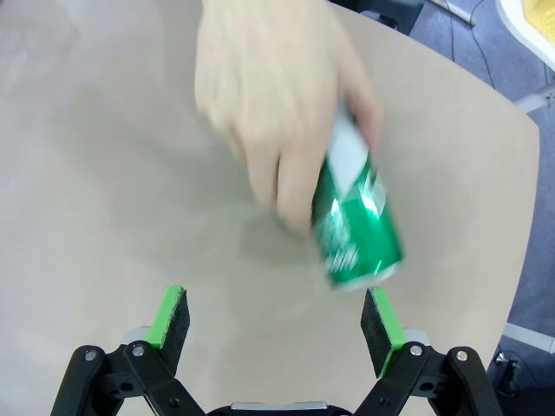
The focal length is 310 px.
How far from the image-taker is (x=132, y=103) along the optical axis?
0.25 metres

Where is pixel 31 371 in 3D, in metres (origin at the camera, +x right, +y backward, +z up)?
(-0.261, -0.223, -0.165)

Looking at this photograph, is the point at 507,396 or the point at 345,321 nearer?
the point at 345,321

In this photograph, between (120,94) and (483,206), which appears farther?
(483,206)

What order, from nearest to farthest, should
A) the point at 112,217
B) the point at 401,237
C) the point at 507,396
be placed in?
the point at 112,217 < the point at 401,237 < the point at 507,396

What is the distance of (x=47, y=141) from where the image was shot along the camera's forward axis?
9.53 inches

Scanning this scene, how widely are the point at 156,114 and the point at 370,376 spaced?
30.7 centimetres

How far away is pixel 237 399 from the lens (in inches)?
9.58

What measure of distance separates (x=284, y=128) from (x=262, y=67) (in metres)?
0.03

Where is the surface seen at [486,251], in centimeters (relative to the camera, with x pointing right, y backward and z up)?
(21.5, -27.4, -3.9)

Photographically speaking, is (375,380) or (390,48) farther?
(390,48)

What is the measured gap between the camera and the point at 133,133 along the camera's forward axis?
251mm

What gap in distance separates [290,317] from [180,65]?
0.808 feet

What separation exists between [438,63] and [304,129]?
0.24 m

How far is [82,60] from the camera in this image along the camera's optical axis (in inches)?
9.84

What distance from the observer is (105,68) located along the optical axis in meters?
0.25

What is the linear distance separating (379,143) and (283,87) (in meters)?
0.15

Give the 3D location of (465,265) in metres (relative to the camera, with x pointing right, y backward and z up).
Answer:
(0.185, -0.271, -0.051)

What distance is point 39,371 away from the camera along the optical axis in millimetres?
224

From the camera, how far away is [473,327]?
0.879 ft

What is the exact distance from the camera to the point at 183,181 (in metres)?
0.25

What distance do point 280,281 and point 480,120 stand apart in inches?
10.73

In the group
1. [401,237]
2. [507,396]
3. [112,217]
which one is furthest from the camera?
[507,396]
